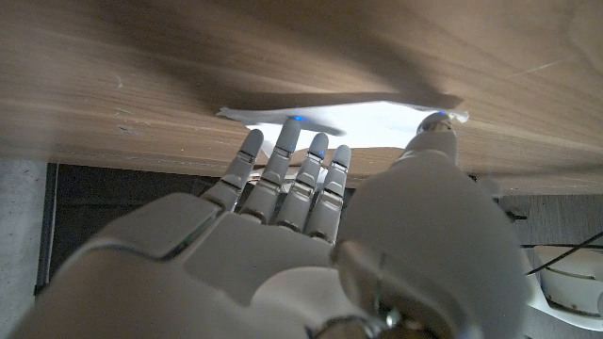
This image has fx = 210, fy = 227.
The camera sees the spot at pixel <154, 55> at a depth of 9.5 cm.
The camera sees the spot at pixel <363, 80> at a depth of 10.3 cm.
The camera sees the spot at pixel <341, 49> at a depth of 8.4 cm.
The camera sees the spot at pixel <143, 40> at a depth of 8.6 cm.
